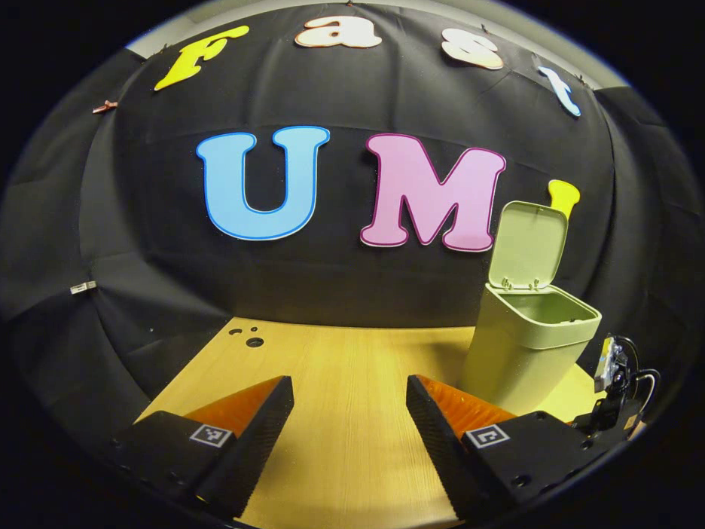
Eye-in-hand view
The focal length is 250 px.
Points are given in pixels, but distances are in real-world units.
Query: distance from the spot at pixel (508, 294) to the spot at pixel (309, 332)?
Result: 54.8 centimetres.
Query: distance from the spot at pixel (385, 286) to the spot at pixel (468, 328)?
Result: 35.7 centimetres.
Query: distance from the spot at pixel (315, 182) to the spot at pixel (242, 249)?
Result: 26.4 centimetres.
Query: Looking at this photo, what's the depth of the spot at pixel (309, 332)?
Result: 67.9 centimetres.
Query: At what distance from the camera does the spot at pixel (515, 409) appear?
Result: 32.3 centimetres.
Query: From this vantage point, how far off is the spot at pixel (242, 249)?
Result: 56.9 centimetres.
